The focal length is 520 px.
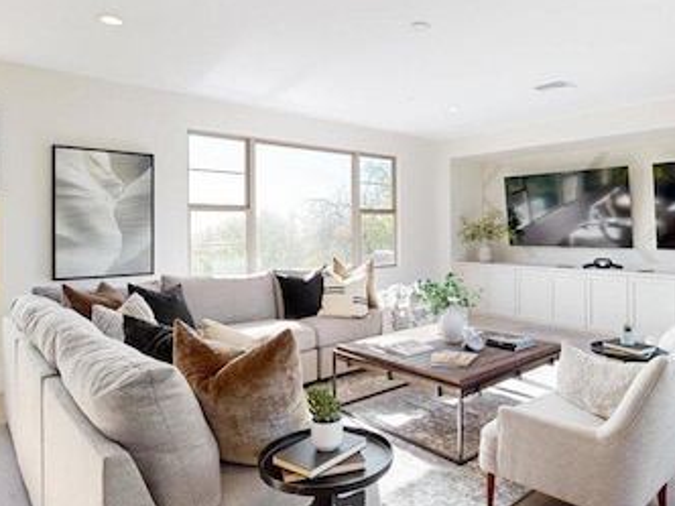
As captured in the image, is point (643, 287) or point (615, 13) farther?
point (643, 287)

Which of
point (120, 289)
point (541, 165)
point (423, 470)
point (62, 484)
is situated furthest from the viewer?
point (541, 165)

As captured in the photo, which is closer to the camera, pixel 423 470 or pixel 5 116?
pixel 423 470

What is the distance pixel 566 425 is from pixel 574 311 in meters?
4.35

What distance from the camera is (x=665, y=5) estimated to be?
2.67m

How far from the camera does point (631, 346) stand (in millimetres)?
2952

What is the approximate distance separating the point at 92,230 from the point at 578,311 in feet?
16.8

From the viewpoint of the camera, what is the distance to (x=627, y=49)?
11.2ft

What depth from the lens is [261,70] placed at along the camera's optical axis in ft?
14.0

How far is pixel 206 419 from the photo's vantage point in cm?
179

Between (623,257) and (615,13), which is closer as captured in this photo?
(615,13)

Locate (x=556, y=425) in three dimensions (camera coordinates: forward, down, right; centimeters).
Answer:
(202, 70, 90)

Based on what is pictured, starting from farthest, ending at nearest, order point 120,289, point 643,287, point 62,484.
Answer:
point 643,287 → point 120,289 → point 62,484

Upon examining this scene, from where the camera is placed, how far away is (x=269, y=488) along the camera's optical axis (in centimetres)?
179

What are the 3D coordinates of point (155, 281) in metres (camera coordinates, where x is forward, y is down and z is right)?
(4.31, 0.21, -1.36)

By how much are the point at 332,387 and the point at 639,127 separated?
3993mm

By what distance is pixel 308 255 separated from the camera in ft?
20.1

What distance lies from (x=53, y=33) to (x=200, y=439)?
3232mm

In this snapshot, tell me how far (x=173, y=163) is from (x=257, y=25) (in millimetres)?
2166

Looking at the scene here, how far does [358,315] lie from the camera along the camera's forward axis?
4.61m

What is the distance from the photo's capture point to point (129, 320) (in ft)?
8.47

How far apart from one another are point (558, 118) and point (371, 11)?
11.6ft

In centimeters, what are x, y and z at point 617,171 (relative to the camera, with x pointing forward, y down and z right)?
(573, -98, 339)
